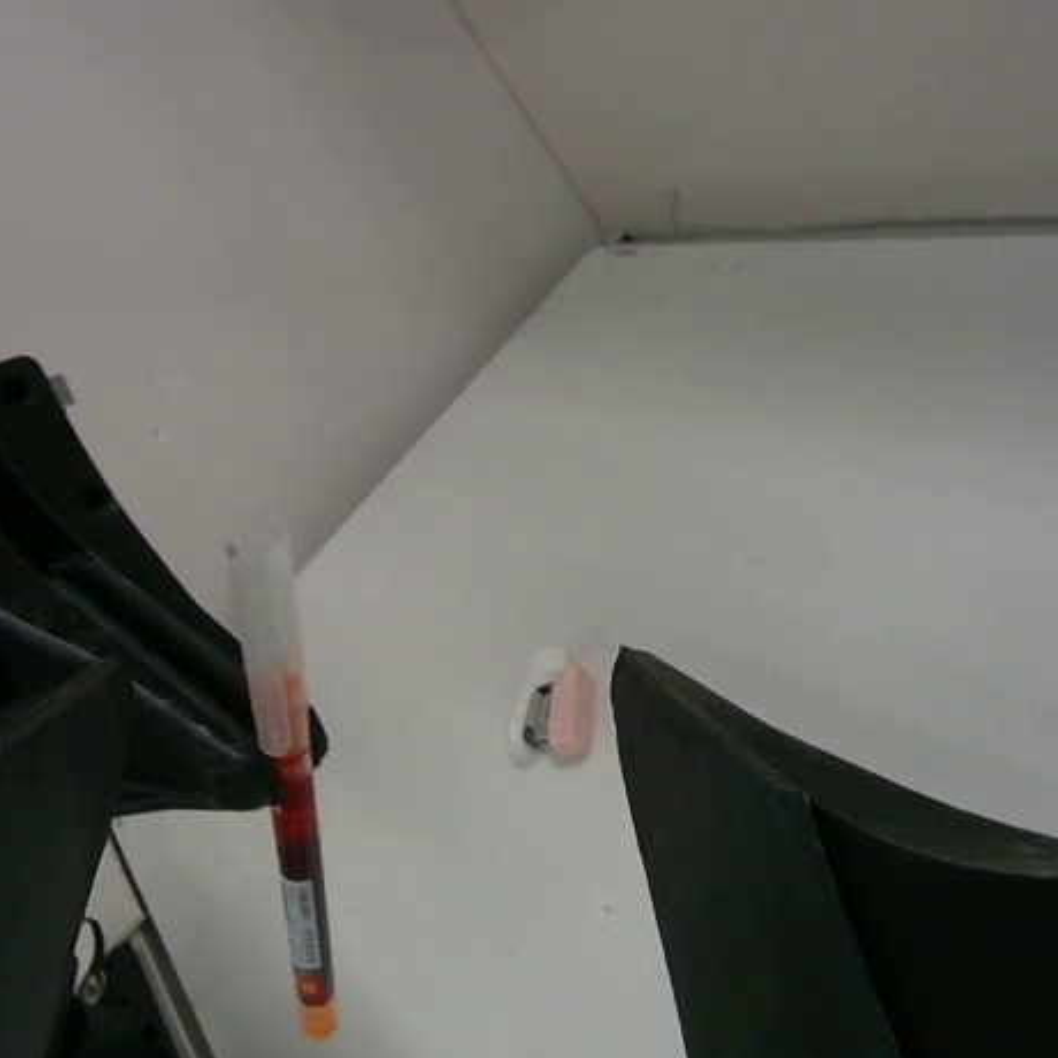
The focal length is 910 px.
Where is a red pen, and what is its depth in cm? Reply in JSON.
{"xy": [263, 573], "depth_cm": 16.1}
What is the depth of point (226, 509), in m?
0.824
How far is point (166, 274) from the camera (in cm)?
75.1
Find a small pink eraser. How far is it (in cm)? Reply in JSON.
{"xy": [573, 691], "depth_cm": 51.3}
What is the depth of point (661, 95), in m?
0.722
